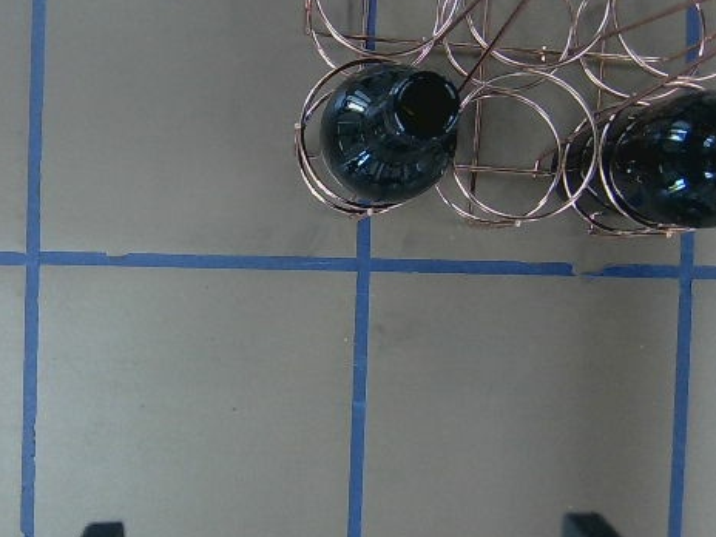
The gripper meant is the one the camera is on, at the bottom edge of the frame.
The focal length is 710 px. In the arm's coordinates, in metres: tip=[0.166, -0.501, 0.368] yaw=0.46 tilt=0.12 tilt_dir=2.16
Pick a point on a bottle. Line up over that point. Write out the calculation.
Bottle: pixel (391, 118)
Where the gripper would land: (312, 365)
Offset right in the picture ≈ 0.029 m
Offset up in the picture ≈ 0.121 m
Picture right, in the arm's axes = (cos(yaw), sin(yaw)) = (cos(0.46), sin(0.46)) = (0.896, 0.444)
Picture up, in the arm's axes = (-sin(yaw), cos(yaw)) = (-0.444, 0.896)
Move = offset right × picture right + offset up × picture up = 0.029 × (0.896, 0.444) + 0.121 × (-0.444, 0.896) = (-0.028, 0.121) m
Target = tip + move = (0.166, -0.501) + (-0.028, 0.121) = (0.138, -0.380) m
Distance to move = √((-0.028)² + 0.121²) = 0.124 m
Lined up already (within 0.02 m)? 0.124 ≥ 0.02, so no
